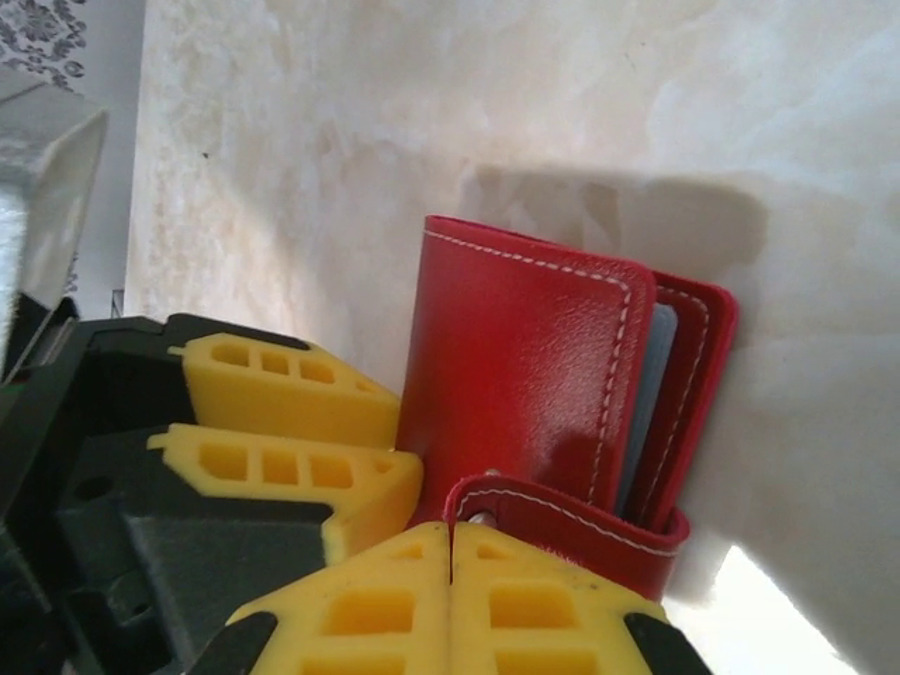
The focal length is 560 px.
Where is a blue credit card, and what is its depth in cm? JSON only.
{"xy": [664, 324], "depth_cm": 9.4}
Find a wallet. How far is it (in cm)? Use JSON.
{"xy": [564, 366], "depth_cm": 9.9}
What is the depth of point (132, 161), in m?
0.541
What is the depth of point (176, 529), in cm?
10.0
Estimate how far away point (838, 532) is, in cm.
8.5
